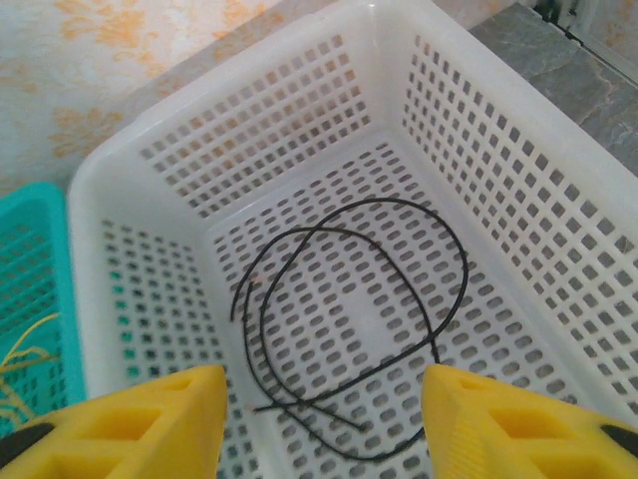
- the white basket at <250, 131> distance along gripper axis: 22.9 cm
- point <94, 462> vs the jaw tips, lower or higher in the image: Lower
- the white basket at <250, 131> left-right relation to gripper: Left
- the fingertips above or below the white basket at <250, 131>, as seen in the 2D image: Below
